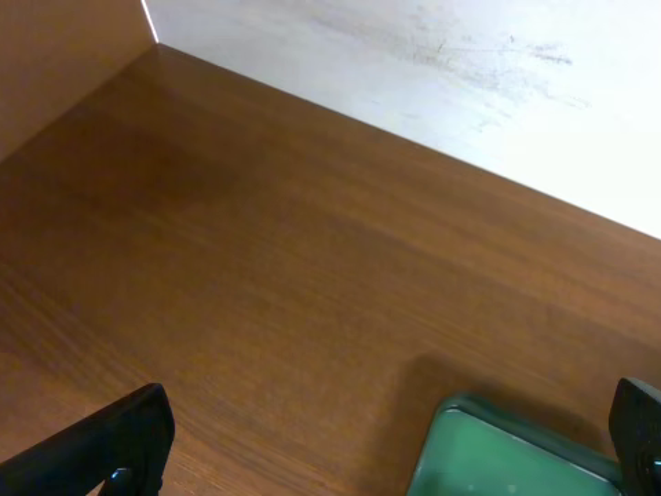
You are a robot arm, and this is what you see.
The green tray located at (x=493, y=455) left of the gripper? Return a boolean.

False

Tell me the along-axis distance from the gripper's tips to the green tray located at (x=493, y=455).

The axial distance from the jaws to the green tray located at (x=493, y=455) is 20.0cm.

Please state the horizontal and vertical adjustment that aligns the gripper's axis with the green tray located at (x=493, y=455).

The in-plane displacement from the gripper axis to the green tray located at (x=493, y=455) amounts to 8.6cm right and 26.1cm down.

